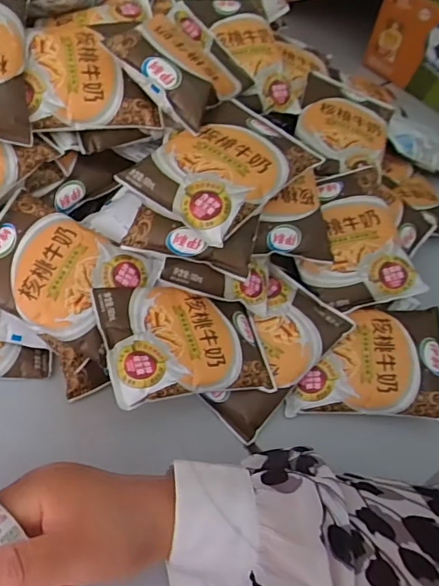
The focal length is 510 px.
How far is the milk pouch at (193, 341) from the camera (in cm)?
39.2
